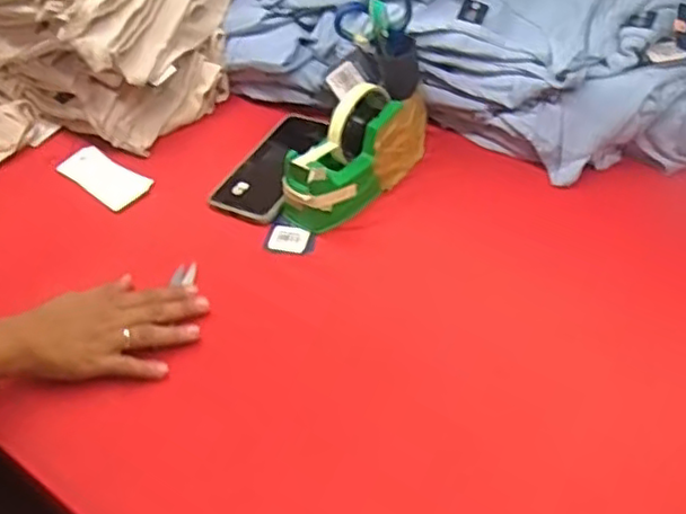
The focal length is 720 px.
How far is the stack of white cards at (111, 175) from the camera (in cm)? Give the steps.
Opposite edges: (71, 155), (138, 199)
Real size ≈ 9.1 cm
Size in pixels = √((138 − 71)² + (199 − 155)²) = 80 px
Depth = focal length × real size ÷ size in pixels = 720 × 9.1 ÷ 80 = 81.9 cm
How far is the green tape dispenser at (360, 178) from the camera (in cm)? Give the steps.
Opposite edges: (418, 92), (289, 224)
Real size ≈ 18.6 cm
Size in pixels = √((418 − 289)² + (224 − 92)²) = 185 px
Depth = focal length × real size ÷ size in pixels = 720 × 18.6 ÷ 185 = 72.4 cm
